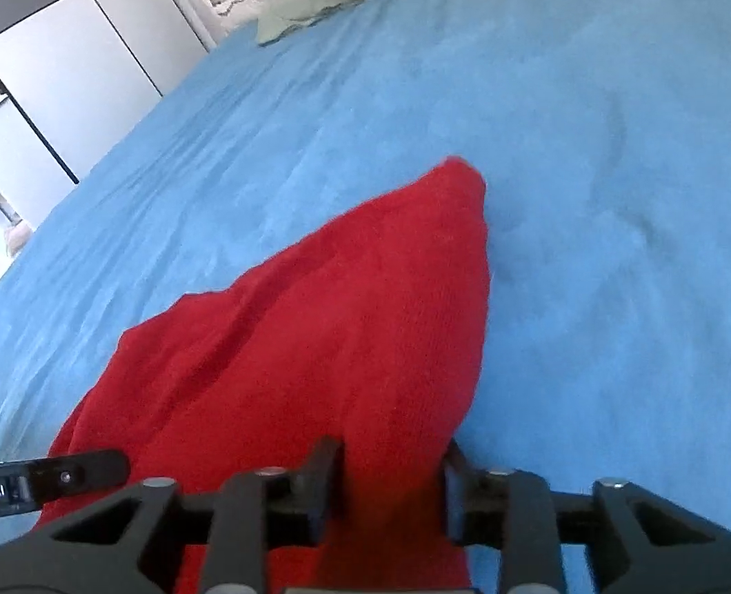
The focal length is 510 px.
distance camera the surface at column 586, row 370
16.2 cm.
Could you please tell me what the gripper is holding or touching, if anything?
The gripper appears to be holding a piece of red fabric between its black jaws.
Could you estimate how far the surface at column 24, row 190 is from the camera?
100.6 cm.
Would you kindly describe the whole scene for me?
A piece of soft red cloth is at the black gripper's jaws, in front of a wide, slightly wrinkled blue fabric surface that looks like a bed sheet. At the top edge there is a bit of pale green cloth, and white panels with dark gaps between them are visible in the upper left.
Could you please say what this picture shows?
The picture shows a black gripper with a red cloth at its jaws over a large blue fabric surface, with white panels in the background.
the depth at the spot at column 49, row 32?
110.6 cm.
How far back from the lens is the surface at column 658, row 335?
15.5 cm.
